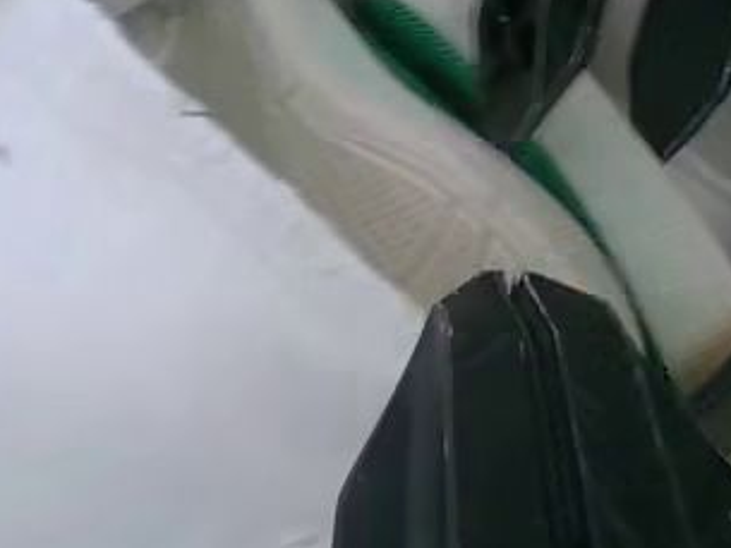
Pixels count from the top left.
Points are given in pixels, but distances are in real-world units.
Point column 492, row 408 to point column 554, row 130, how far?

Estimated: 5.7 inches.

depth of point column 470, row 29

8.5 inches from the camera.

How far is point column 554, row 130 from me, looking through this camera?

Maybe 8.1 inches.

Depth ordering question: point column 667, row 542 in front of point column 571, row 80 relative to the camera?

Yes

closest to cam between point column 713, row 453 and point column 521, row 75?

Pretty sure it's point column 713, row 453.

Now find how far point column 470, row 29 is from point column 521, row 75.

I get 1.2 inches.

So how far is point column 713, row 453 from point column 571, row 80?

About 5.5 inches, straight-line.

